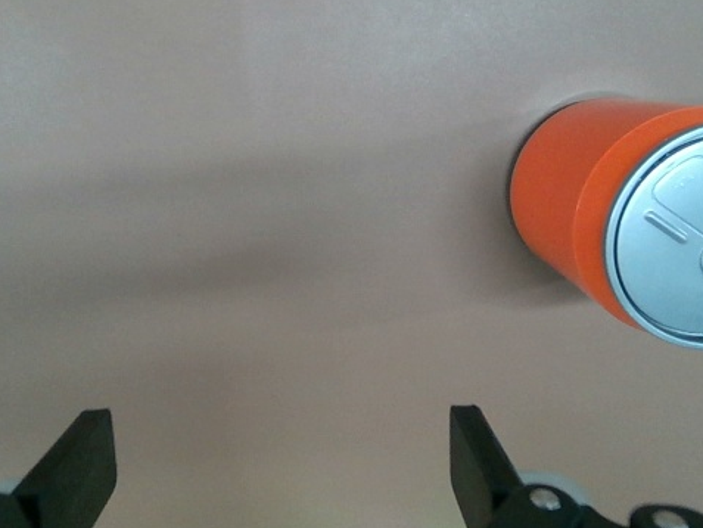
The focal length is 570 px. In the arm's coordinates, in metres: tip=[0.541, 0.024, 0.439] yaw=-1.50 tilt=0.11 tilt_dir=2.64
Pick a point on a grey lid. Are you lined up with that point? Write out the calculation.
Grey lid: pixel (697, 223)
Going straight down, the gripper lands at: (330, 177)
Offset right in the image ≈ 0.263 m
Offset up in the image ≈ -0.002 m
Image right, in the arm's axes = (cos(yaw), sin(yaw)) = (cos(-1.50), sin(-1.50)) = (0.071, -0.997)
Image up, in the arm's axes = (-sin(yaw), cos(yaw)) = (0.997, 0.071)
Move = offset right × image right + offset up × image up = 0.263 × (0.071, -0.997) + (-0.002) × (0.997, 0.071) = (0.017, -0.262) m
Target = tip + move = (0.541, 0.024) + (0.017, -0.262) = (0.558, -0.238) m
Length of the move = √(0.017² + (-0.262)²) = 0.263 m
Lined up (within 0.02 m)? 0.263 ≥ 0.02, so no
